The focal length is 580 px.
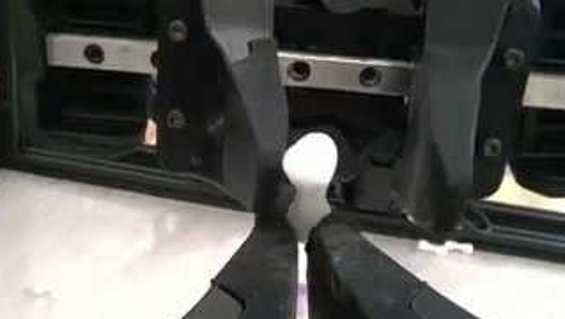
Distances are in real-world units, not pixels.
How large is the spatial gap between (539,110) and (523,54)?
0.035 meters

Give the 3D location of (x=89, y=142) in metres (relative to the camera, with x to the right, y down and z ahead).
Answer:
(-0.059, -0.005, 0.174)

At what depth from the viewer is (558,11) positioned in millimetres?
162

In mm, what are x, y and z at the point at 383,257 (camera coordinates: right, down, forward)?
(15, 14, 86)

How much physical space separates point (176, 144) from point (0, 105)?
43.4 cm

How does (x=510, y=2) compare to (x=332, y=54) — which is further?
(x=332, y=54)

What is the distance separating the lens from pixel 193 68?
150 mm

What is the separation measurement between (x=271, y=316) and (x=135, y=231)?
0.438 metres

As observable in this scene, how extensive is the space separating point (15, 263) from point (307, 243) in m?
0.390

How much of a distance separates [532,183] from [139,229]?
1.236 ft

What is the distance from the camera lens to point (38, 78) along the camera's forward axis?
164 mm

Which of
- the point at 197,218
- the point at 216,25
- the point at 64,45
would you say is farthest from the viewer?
the point at 197,218

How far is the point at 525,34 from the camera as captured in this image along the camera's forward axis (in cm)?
14.6

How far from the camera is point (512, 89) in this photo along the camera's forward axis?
15.0 centimetres

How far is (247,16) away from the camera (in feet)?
0.465

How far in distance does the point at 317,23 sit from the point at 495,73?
51mm

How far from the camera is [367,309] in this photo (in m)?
0.071

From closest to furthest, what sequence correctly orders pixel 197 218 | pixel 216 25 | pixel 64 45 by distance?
pixel 216 25, pixel 64 45, pixel 197 218

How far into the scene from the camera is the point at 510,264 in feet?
1.724

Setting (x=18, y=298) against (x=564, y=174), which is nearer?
(x=564, y=174)

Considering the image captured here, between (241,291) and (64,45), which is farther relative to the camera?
(64,45)

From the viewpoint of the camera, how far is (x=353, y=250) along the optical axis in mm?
88

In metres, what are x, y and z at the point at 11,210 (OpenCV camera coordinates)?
(-0.233, 0.043, 0.487)
